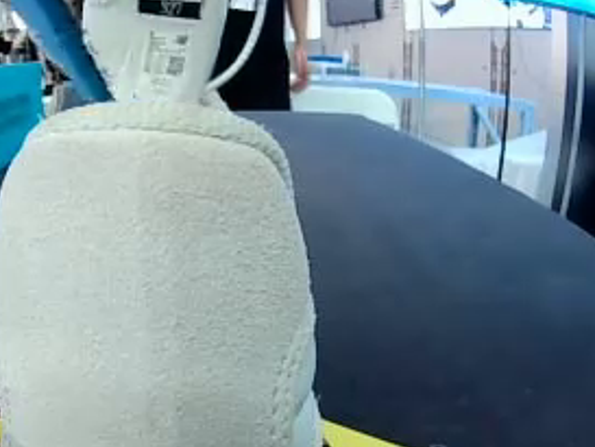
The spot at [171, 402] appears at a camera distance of 6.4 centimeters.
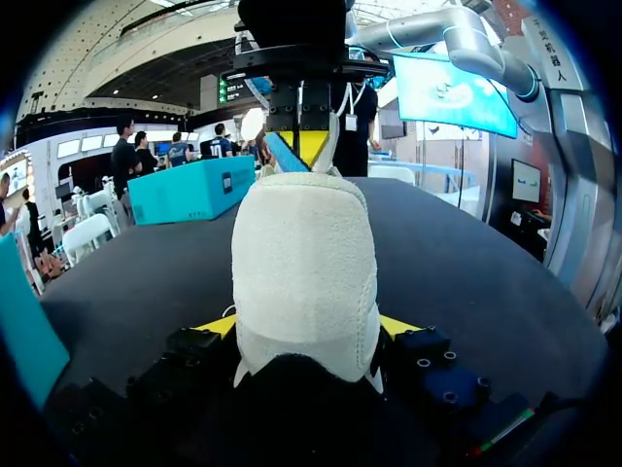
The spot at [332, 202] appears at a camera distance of 7.1 centimeters.
